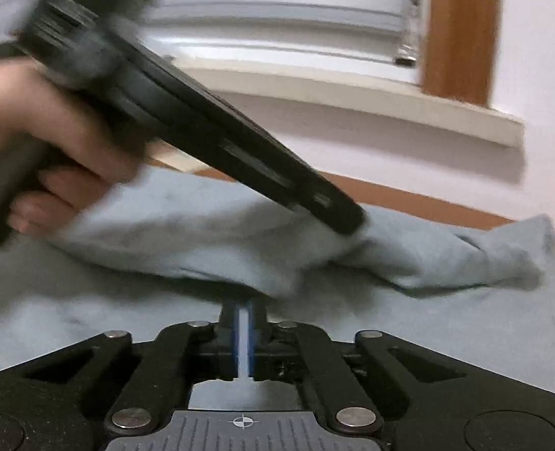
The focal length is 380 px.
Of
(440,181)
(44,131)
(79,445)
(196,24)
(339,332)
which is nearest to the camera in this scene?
(79,445)

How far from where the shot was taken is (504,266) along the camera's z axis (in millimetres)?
245

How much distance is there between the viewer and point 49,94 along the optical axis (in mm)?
126

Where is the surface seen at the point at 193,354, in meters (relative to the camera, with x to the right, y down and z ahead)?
(-0.020, 0.032, 0.089)

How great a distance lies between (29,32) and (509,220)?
1.511ft

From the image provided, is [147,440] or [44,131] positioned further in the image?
[44,131]

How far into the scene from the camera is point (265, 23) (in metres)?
0.496

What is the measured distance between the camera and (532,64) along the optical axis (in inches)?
12.31

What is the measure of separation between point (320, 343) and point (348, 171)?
37.8 cm

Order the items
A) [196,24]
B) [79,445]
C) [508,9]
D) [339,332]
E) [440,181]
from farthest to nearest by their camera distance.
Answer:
[196,24]
[440,181]
[508,9]
[339,332]
[79,445]

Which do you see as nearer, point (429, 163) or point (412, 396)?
point (412, 396)

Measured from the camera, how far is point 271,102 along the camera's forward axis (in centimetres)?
45.8

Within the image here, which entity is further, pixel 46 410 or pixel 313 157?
pixel 313 157

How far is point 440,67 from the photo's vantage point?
13.59 inches

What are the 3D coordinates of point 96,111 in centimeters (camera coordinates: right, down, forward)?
(-7.1, -4.6, 13.5)

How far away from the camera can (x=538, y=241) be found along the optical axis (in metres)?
0.278

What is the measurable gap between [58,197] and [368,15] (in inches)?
17.04

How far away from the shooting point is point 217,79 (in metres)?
0.427

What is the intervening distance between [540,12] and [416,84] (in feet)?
0.649

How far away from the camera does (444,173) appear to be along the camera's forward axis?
0.404 m

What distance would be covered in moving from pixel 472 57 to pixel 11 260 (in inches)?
18.09

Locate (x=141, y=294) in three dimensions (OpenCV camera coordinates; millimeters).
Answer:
(-86, 44, 228)

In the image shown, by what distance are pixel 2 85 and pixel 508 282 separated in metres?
0.340
